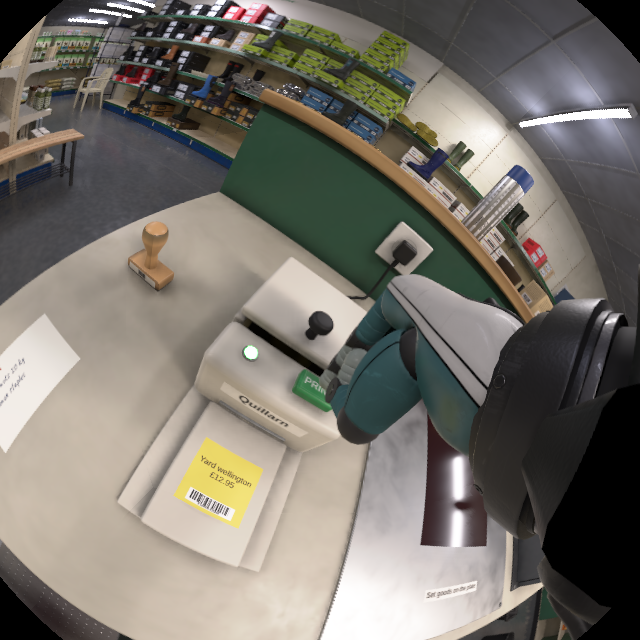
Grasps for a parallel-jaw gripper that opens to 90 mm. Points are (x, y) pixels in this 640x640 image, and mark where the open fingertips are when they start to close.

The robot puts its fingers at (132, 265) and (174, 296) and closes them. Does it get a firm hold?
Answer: No

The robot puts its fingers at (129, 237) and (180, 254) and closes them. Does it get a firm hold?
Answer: Yes

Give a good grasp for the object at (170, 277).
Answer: [[136, 234], [171, 261]]

